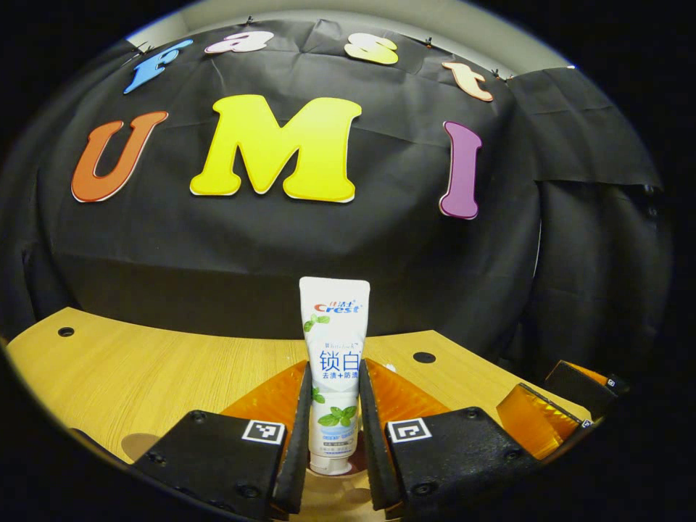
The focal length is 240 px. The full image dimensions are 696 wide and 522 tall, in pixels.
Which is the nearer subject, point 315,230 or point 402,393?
point 402,393

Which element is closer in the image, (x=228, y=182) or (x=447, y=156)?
(x=228, y=182)

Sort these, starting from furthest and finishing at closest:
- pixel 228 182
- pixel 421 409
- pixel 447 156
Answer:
pixel 447 156, pixel 228 182, pixel 421 409

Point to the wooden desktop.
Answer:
[115,370]

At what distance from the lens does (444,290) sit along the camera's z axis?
1.939 ft

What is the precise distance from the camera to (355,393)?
0.117 m

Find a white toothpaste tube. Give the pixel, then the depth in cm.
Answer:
(334,348), 12.2 cm

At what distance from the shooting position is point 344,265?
499 millimetres

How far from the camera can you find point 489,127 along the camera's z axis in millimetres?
572

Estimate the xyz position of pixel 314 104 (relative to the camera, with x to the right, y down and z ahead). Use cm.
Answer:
(-7.2, -42.0, 42.4)

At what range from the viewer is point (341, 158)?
18.18 inches

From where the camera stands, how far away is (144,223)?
1.132ft

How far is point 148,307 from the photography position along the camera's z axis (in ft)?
1.219

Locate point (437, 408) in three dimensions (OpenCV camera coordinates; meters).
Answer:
(0.039, 0.070, 0.075)

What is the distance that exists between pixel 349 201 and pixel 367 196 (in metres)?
0.046

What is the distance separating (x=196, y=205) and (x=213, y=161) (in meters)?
0.112

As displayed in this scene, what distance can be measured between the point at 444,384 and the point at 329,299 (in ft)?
1.317

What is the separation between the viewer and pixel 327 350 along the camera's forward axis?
12.1 cm
